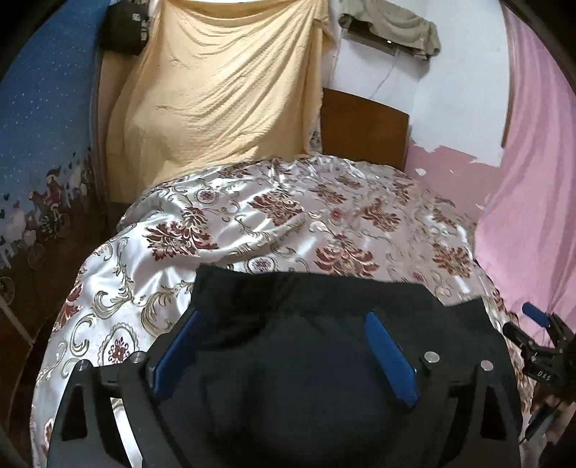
Checking: how far is the spot at pixel (210, 171) from my camera right now, in centimetres?
Approximately 71.1 cm.
Which sits in front relative to the camera, the spot at pixel (174, 204) or the spot at pixel (356, 71)?
The spot at pixel (174, 204).
depth of the spot at pixel (194, 217)
[centimetres]
Approximately 44.1 cm.
What's the camera's distance to the spot at pixel (156, 212), in centimetres?
Approximately 46.8 cm.
Would the spot at pixel (410, 190) be farther from the viewpoint than the spot at pixel (167, 283)?
Yes.
What's the straight distance from the spot at pixel (356, 71) over to the spot at pixel (410, 190), in centimetres?
Approximately 99.5 cm.
Distance of the spot at pixel (156, 212) relative to the spot at pixel (210, 171), in centimetres?
Approximately 30.9 cm.
